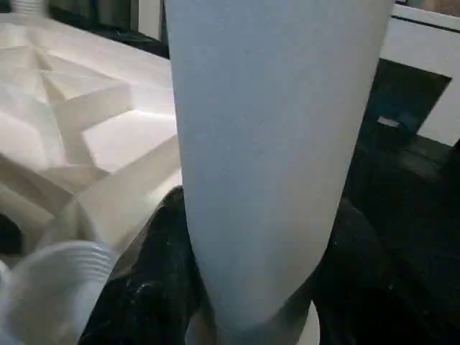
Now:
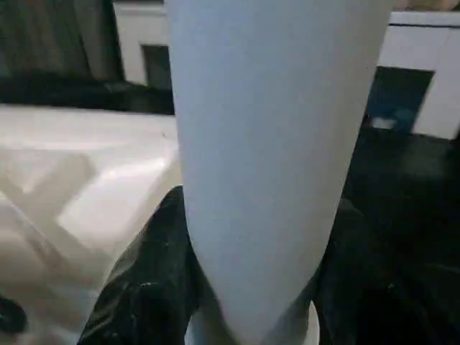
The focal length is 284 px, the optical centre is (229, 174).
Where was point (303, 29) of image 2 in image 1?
out of view
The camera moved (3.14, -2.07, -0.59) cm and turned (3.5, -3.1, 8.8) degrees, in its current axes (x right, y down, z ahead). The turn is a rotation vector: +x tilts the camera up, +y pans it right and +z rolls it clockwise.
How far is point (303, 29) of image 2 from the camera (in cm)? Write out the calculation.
In image 1: out of view, so can't triangulate
Depth ~ 4.1 cm
